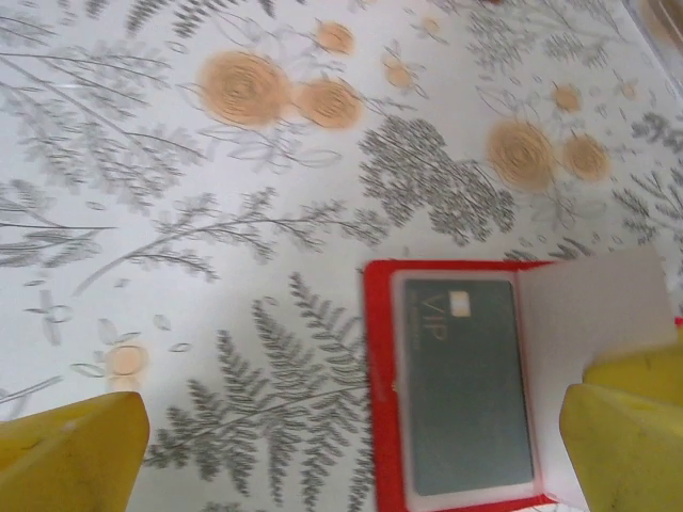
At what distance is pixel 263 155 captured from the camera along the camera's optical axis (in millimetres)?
189

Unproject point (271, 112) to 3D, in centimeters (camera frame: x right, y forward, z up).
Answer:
(-3.5, 19.5, 6.8)

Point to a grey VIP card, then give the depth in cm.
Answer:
(464, 396), 17.3 cm

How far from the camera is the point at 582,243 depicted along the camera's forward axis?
0.714 feet

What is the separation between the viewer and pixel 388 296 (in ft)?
0.591

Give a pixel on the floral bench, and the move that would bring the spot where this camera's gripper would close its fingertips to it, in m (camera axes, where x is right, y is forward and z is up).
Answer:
(215, 213), offset (-0.057, 0.084, 0.053)

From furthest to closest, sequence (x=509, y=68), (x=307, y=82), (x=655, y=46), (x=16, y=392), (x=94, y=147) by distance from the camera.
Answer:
(x=655, y=46) > (x=509, y=68) > (x=307, y=82) > (x=94, y=147) > (x=16, y=392)

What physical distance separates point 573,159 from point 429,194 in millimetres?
94

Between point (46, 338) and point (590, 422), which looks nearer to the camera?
point (590, 422)

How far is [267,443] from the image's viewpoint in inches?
6.29

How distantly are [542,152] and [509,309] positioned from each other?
97 mm

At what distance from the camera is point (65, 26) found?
0.601ft

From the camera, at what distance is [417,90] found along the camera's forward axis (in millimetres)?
218

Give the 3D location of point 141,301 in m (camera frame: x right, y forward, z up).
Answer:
(-0.080, 0.162, -0.017)

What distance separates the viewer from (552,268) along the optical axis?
0.590 feet

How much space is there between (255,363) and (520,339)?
11.6cm

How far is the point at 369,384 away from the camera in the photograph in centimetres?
17.3

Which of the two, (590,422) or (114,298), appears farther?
(114,298)

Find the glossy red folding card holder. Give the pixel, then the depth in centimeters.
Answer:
(376, 405), 16.9 centimeters

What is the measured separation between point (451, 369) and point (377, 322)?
0.037 meters
